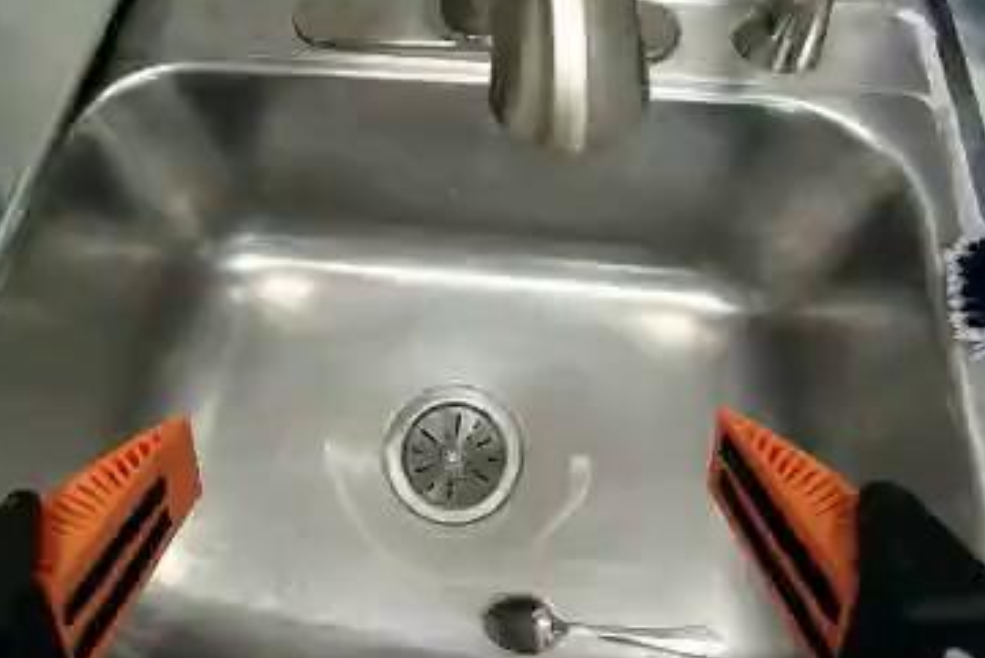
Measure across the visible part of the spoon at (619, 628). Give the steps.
True span ≈ 16.4 cm
Edge pixels: (483, 623), (712, 633)
Apparent span = √((712 - 483)² + (633 - 623)²) = 229 px
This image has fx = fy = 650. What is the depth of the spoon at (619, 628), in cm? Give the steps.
Distance from the camera = focal length × true span / apparent span = 650 × 16.4 / 229 = 46.6 cm
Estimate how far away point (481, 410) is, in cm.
55.8
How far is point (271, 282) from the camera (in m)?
0.593
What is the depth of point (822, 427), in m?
0.440
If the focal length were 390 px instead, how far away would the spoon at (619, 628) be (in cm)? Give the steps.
Distance from the camera = focal length × true span / apparent span = 390 × 16.4 / 229 = 27.9 cm
